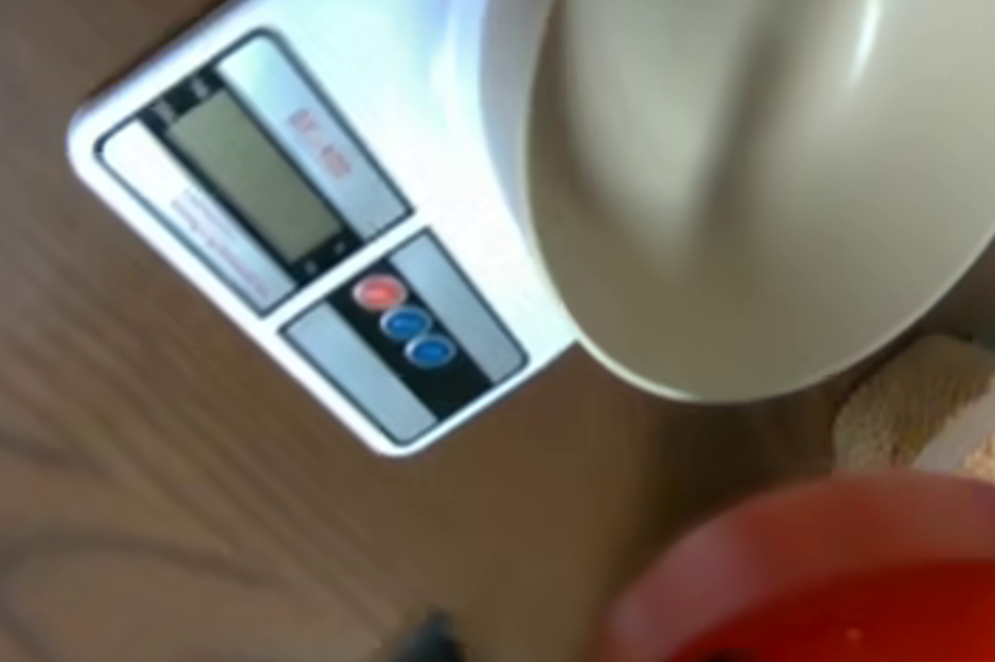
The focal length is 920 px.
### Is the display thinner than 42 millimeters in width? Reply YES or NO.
YES

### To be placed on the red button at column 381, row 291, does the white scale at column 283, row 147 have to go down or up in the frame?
down

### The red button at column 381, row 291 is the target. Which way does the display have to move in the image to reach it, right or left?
right

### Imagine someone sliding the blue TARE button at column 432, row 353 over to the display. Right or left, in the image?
left

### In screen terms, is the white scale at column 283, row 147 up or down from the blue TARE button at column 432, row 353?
up

